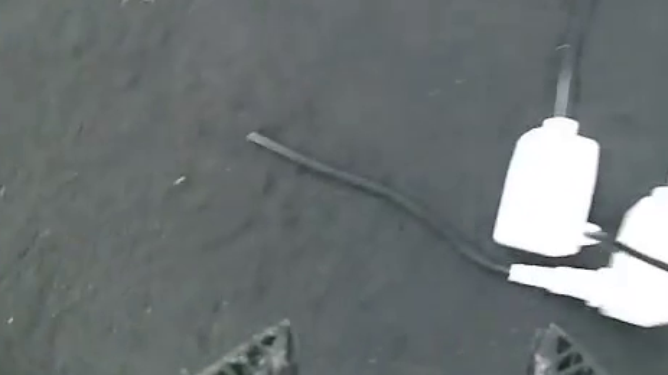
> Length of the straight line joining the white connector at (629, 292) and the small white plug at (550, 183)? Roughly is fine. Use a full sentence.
The distance from the white connector at (629, 292) to the small white plug at (550, 183) is 55 millimeters.
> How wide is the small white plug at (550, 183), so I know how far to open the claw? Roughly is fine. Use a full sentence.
The real width of the small white plug at (550, 183) is roughly 36 millimeters.
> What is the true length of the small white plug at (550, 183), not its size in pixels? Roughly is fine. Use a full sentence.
The estimated length of the small white plug at (550, 183) is 57 millimeters.
